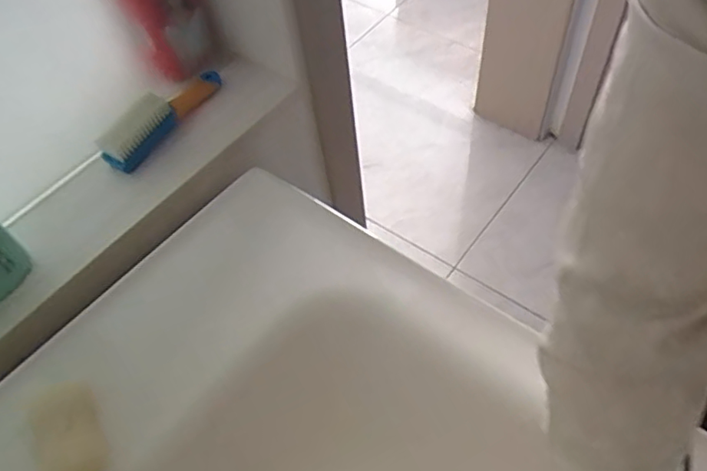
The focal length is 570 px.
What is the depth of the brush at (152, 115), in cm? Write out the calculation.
Edge pixels: (110, 166), (210, 70)
True size parallel to the image plane ≈ 14.4 cm
Size in pixels = √((210 − 110)² + (166 − 70)²) = 139 px
Distance from the camera = focal length × true size ÷ size in pixels = 570 × 14.4 ÷ 139 = 59.1 cm
